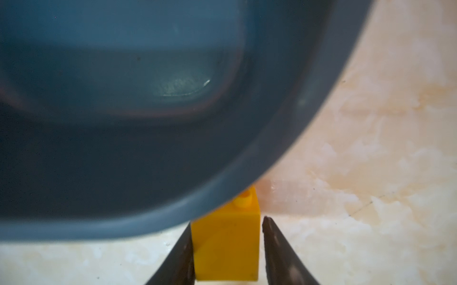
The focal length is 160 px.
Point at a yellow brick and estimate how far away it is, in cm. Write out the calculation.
Location: (226, 233)
Opposite edges: (191, 233), (259, 233)
Size in the image = 259 - 191 = 68 px
True size ≈ 3.1 cm
Depth = focal length · true size / size in the image = 160 · 3.1 / 68 = 7.3 cm
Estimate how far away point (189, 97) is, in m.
0.09
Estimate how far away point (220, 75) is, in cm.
8.2
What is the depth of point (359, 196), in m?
0.10
